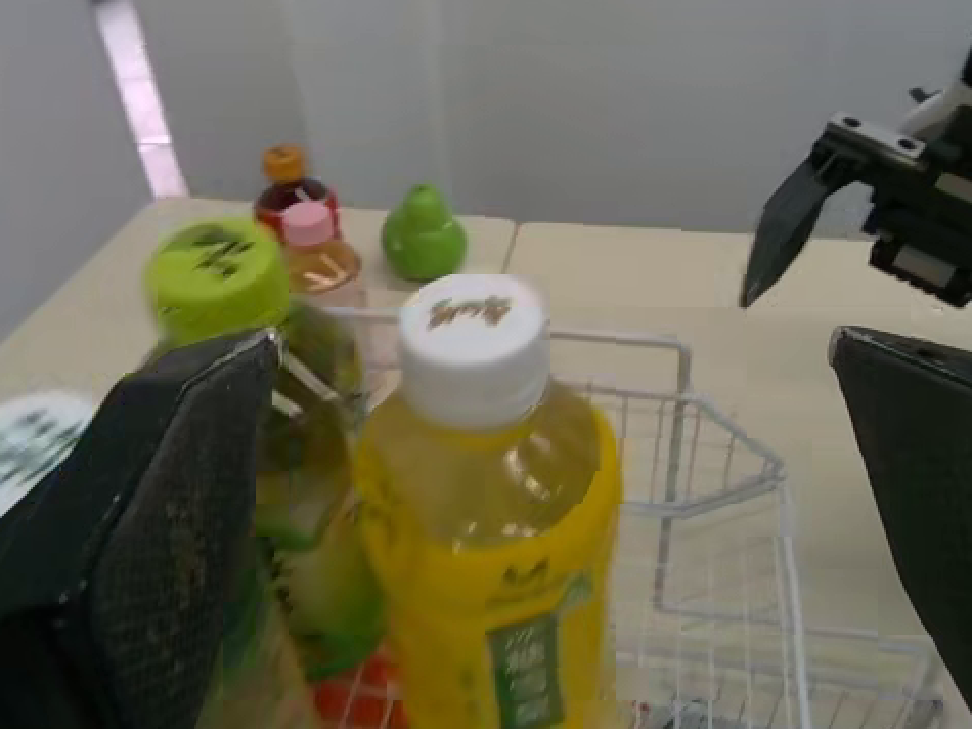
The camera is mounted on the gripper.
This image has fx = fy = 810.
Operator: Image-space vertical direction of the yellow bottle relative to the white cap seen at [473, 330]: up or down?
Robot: down
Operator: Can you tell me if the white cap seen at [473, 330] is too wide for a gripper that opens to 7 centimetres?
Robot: no
